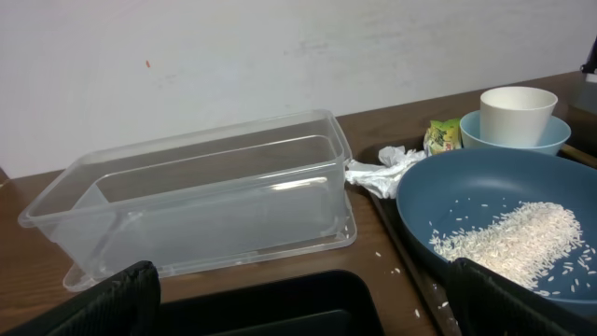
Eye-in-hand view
Which way, right or left, is the wrong direction to pan the camera to centre the dark blue plate at <466, 188>? -> Left
Viewing the camera frame correctly, on which side of the gripper is the white cup at <518, 112>, left or right? -> Right
Should someone behind the camera, looking the same way, grab the white cup at <518, 112> with their right or left hand if they want to reach across their body? -> Left
Between the dark blue plate at <466, 188> and the image centre, which has the larger pixel x-coordinate, the centre or the object? -> The object
